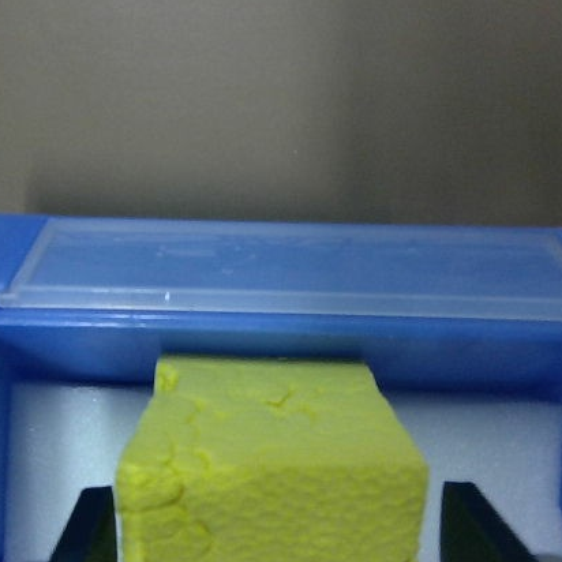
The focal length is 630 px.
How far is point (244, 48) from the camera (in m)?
0.233
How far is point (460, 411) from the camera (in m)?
0.193
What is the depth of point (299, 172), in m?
0.231
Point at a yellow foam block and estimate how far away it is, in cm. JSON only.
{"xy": [272, 484], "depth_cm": 12.2}
